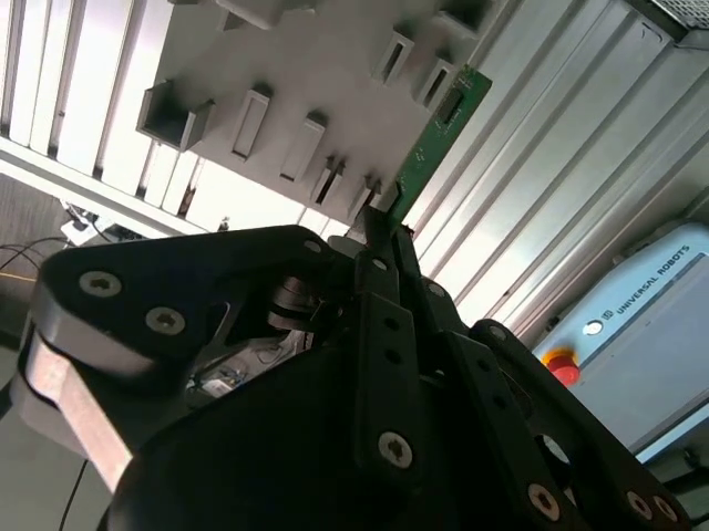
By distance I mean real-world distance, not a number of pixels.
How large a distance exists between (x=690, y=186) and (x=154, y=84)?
0.45 m

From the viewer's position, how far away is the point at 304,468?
0.212 feet

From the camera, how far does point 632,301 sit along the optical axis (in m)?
0.39

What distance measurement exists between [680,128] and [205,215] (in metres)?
0.41

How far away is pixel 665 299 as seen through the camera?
0.40m

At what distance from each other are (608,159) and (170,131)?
1.170 ft

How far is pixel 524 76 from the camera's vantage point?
33.5 cm

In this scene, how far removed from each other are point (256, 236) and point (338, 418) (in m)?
0.05

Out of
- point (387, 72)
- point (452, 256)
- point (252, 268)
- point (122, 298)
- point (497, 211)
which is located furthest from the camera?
point (452, 256)

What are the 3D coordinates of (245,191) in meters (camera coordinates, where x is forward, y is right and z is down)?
(0.394, -0.097, -0.063)

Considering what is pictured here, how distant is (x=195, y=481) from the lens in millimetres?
56

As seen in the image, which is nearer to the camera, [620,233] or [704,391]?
[620,233]

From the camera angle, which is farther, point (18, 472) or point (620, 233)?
point (18, 472)

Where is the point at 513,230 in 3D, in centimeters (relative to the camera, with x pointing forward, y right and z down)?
(40.3, 14.8, -2.9)

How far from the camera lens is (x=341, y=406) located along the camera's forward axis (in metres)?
0.08

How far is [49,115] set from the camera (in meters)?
0.36

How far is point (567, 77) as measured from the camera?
334mm

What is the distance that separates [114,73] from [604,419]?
23.26 inches

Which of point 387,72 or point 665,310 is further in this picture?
point 665,310

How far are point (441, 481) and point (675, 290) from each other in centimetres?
42.3

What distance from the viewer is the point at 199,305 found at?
81mm

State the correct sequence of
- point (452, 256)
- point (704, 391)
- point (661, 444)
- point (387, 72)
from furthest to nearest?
point (661, 444) > point (704, 391) > point (452, 256) > point (387, 72)

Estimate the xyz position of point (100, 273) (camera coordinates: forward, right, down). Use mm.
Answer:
(77, -45, 2)
